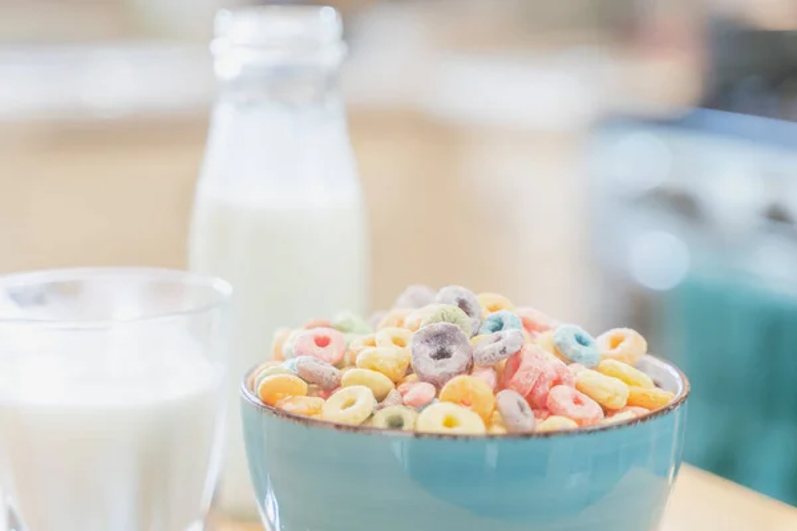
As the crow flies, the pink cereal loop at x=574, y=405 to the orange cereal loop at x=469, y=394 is 0.029 metres.
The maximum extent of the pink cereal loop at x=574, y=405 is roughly 0.016 metres.
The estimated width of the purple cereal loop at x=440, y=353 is 0.015 metres.
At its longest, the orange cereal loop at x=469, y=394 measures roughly 0.014 metres.
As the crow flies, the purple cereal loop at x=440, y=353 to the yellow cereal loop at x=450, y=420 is 0.026 metres.
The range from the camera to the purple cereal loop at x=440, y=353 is 0.454 metres.
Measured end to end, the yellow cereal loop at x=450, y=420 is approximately 0.017 metres.
